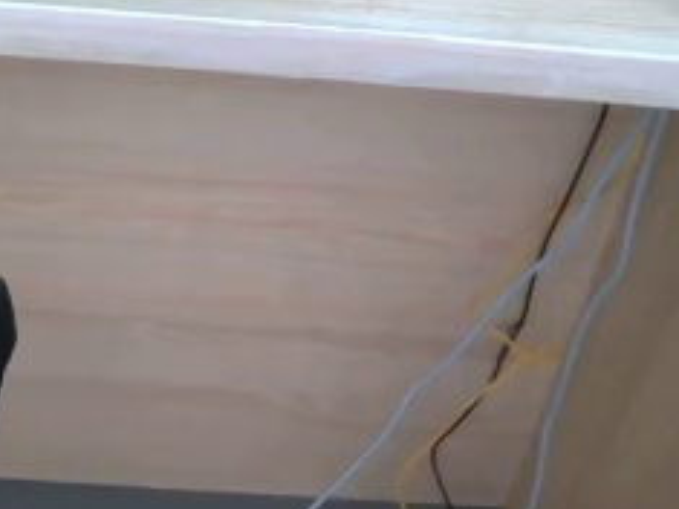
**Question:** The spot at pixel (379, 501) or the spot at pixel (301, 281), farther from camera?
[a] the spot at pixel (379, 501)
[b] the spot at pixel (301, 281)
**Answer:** [a] the spot at pixel (379, 501)

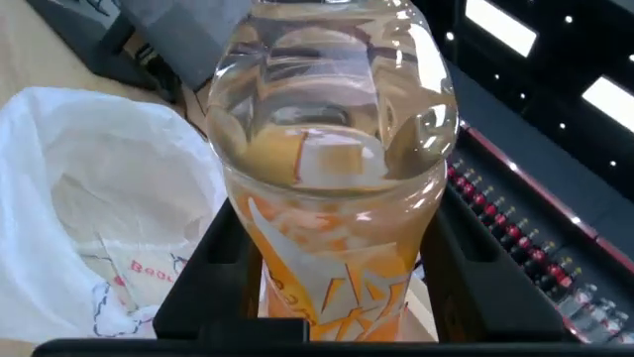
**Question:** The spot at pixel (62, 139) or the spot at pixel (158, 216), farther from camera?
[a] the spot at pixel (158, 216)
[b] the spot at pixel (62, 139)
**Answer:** [a] the spot at pixel (158, 216)

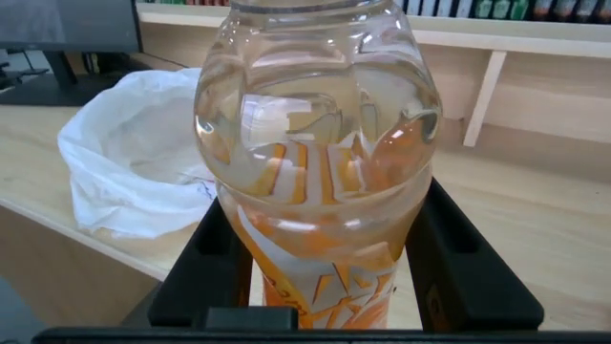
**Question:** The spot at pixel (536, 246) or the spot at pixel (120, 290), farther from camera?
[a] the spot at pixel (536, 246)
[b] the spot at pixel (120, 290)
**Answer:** [b] the spot at pixel (120, 290)

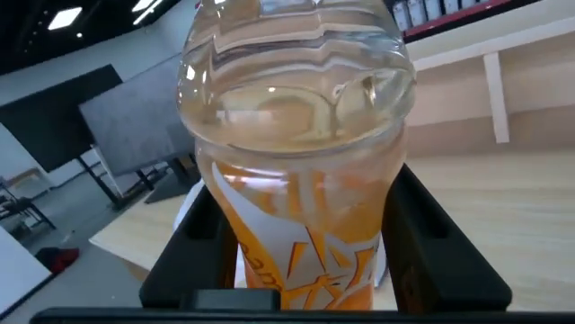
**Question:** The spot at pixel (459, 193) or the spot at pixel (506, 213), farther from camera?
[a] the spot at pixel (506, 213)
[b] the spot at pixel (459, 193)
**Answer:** [b] the spot at pixel (459, 193)

